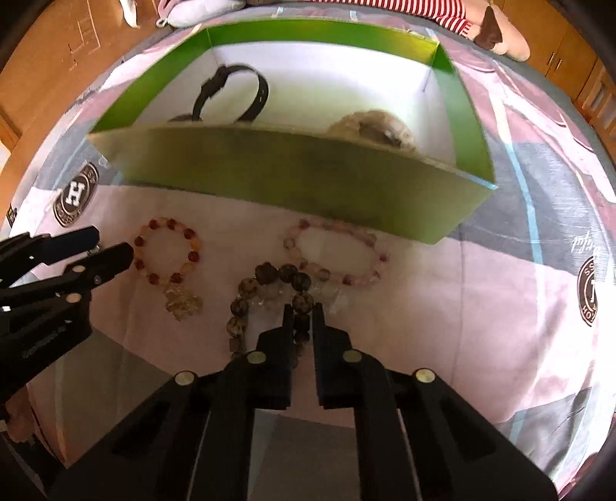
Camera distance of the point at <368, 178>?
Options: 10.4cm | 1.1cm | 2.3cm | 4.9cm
10.4cm
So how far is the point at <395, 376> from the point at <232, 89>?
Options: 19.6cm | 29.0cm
29.0cm
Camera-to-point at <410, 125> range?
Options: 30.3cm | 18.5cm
18.5cm
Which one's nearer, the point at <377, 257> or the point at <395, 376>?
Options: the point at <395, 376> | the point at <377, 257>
the point at <395, 376>
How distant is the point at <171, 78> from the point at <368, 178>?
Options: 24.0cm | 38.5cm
24.0cm
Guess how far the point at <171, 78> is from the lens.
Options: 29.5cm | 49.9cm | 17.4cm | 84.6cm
17.4cm
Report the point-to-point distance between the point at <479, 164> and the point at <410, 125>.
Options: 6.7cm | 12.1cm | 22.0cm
12.1cm
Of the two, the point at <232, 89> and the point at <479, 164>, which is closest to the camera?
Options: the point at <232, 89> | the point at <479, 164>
the point at <479, 164>
